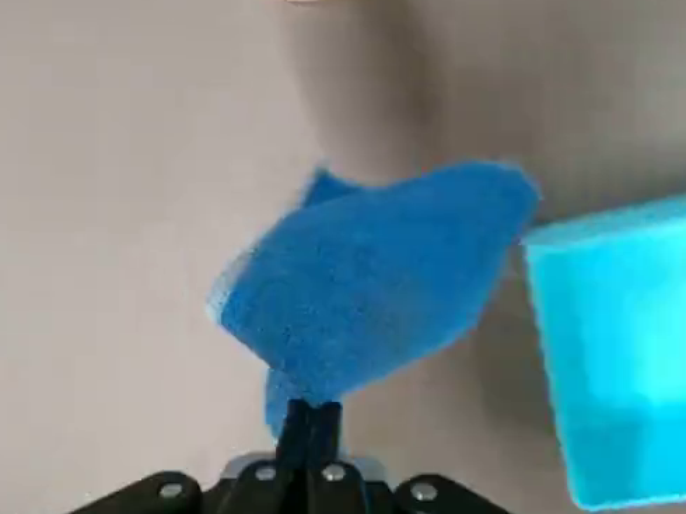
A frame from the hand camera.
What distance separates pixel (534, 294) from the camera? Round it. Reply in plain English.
The z-distance from the camera to pixel (534, 294) is 49 centimetres.
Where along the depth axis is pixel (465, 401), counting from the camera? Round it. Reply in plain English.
The distance from the camera to pixel (465, 401) comes out to 56 centimetres.
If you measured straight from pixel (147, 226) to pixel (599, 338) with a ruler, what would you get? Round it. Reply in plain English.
The distance from pixel (147, 226) to pixel (599, 338) is 46 centimetres.
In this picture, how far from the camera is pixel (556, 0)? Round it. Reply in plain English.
Pixel (556, 0) sits 45 centimetres from the camera.
